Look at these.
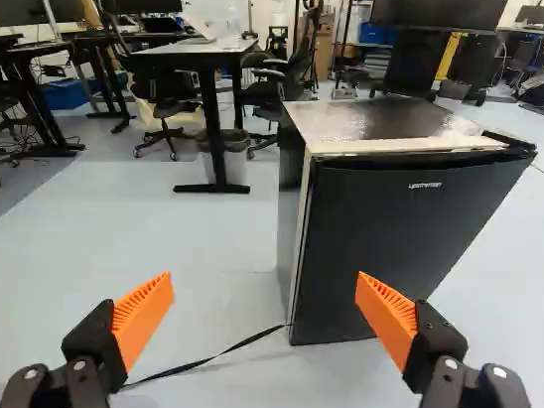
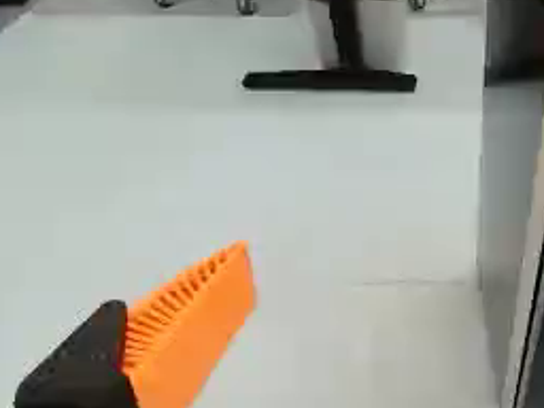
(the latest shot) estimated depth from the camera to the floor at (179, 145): 1.6 meters.
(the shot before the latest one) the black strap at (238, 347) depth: 0.9 meters.
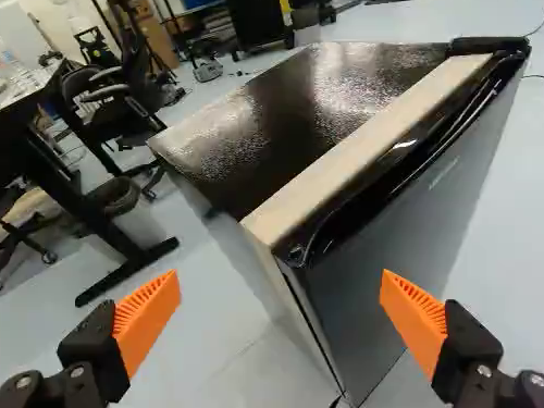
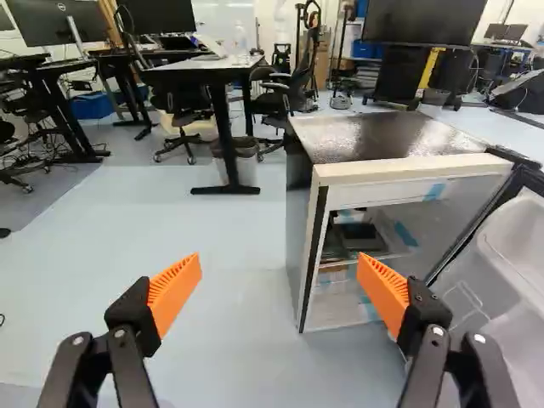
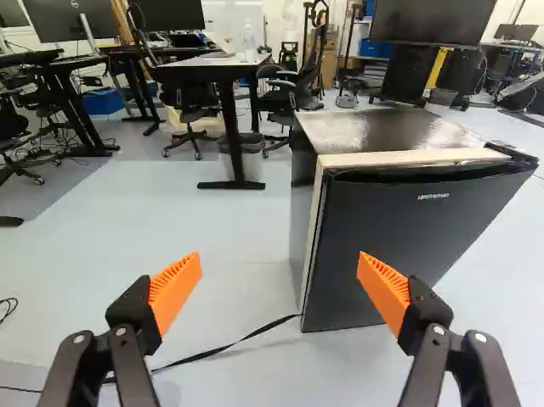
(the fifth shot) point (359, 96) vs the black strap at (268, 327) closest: The black strap at (268, 327).
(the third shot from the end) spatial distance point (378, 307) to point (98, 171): 2.8 meters.
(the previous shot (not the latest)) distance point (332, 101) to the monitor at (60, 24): 3.5 meters.
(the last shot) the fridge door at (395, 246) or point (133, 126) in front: The fridge door at (395, 246).
